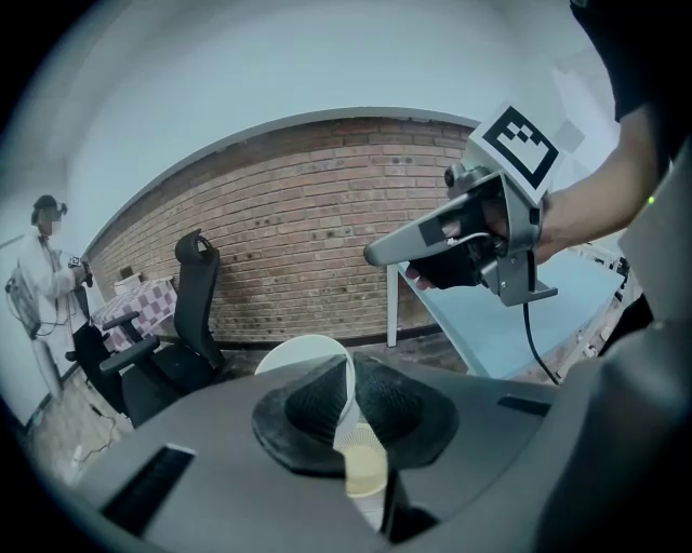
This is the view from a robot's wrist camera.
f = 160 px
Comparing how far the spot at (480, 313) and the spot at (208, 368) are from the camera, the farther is the spot at (208, 368).
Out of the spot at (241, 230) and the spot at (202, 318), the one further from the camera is the spot at (241, 230).
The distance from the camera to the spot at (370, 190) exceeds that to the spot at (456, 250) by 65.0 cm.
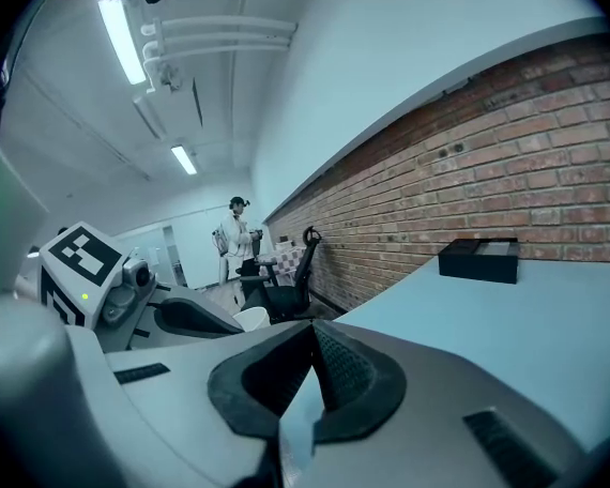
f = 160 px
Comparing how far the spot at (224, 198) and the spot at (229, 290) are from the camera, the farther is the spot at (224, 198).
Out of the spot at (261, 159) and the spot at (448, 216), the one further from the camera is the spot at (261, 159).
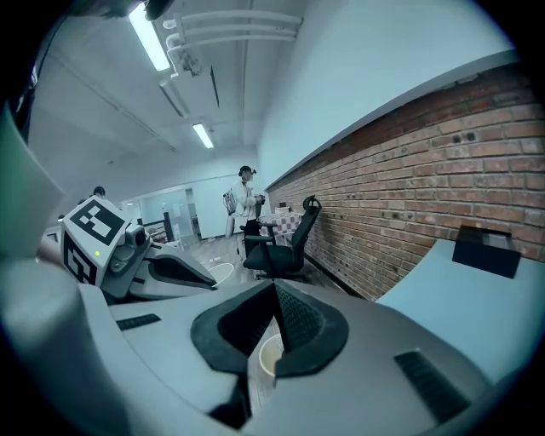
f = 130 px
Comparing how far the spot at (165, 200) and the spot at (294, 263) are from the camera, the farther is the spot at (165, 200).
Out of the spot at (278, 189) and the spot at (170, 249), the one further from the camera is the spot at (278, 189).
